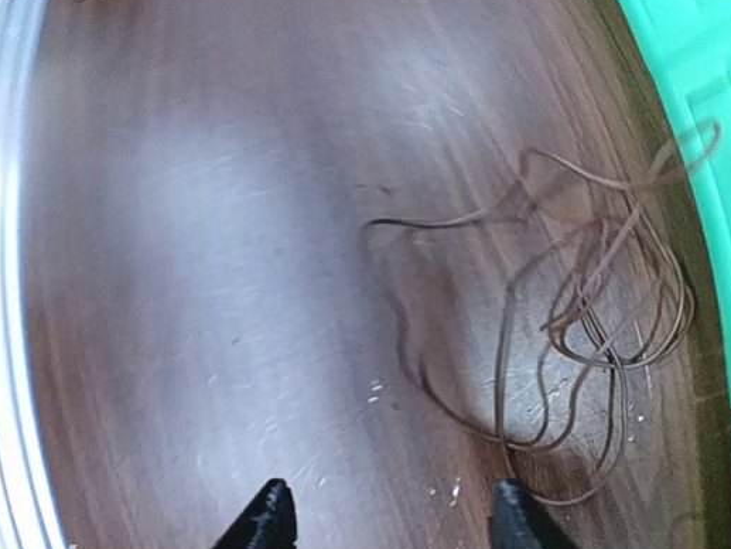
Operator: In this picture, how far from the camera is the spot at (344,532) (cm)? No need to be exact.
Robot: Approximately 17 centimeters.
Operator: i need the depth for the spot at (692,91)
In cm, please. No need to be exact.
Robot: Approximately 13 centimeters.
Operator: Identify the one closer to the camera: the spot at (728,204) or the spot at (402,488).
Robot: The spot at (728,204).
Operator: From the camera, how far is the spot at (337,546) (cm)? No need to be exact.
Robot: Approximately 17 centimeters.
Operator: The spot at (7,338) and the spot at (622,323): which one is nearer to the camera?
Robot: The spot at (622,323).
